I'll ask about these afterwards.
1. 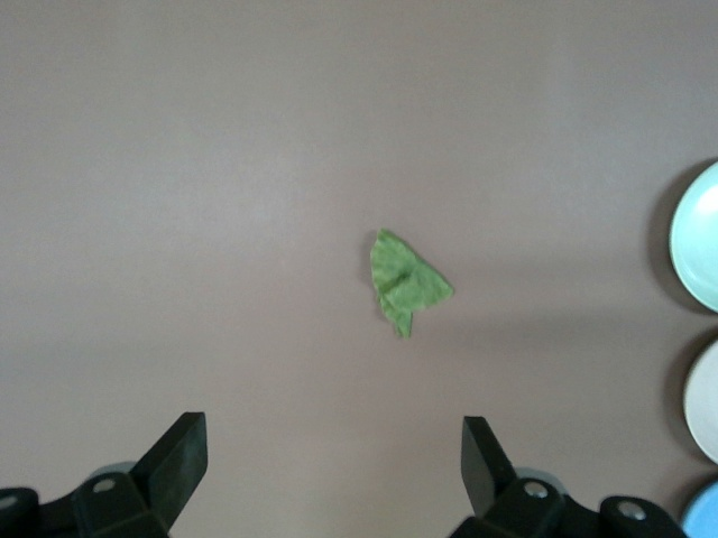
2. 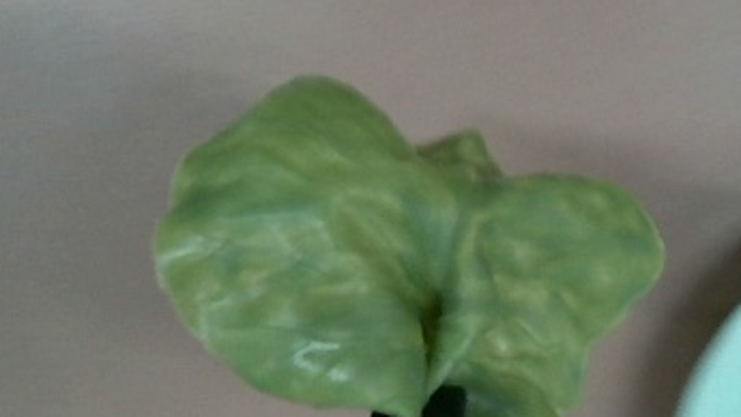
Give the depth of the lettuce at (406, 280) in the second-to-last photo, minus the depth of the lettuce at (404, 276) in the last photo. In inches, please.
15.9
